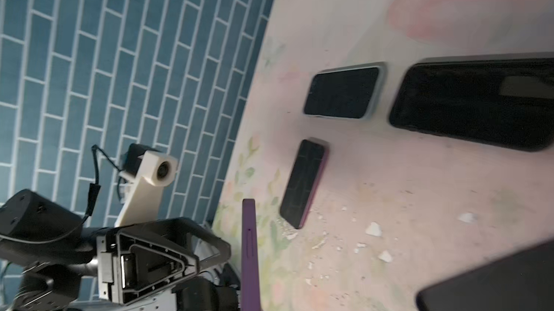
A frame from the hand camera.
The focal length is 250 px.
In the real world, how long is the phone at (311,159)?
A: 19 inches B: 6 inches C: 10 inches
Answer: B
